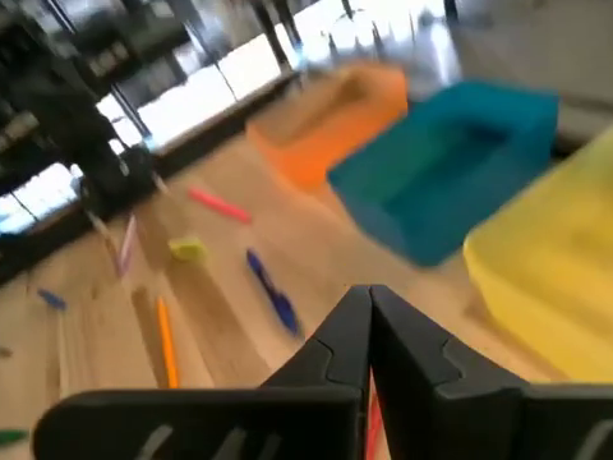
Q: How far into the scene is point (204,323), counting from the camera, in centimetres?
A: 40.1 centimetres
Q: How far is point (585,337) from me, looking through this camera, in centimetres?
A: 25.1 centimetres
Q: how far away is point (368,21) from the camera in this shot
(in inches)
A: 139.9 inches
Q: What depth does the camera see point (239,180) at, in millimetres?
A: 588 millimetres
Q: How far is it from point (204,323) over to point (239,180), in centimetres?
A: 24.5 centimetres
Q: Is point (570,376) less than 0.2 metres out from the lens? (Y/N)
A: N
